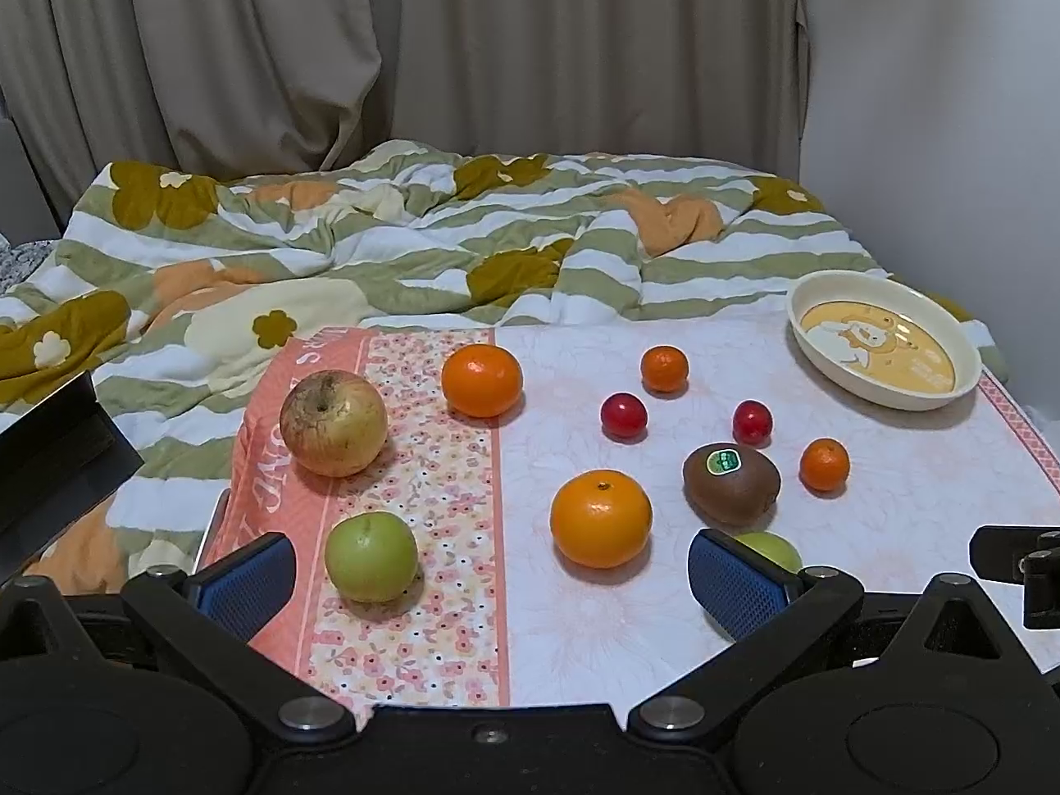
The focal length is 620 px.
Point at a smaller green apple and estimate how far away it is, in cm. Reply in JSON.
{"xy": [370, 557], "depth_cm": 31.6}
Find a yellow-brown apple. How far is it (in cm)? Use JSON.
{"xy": [332, 423], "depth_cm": 37.8}
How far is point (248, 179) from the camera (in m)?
1.392
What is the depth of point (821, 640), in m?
0.076
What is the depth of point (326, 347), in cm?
52.6
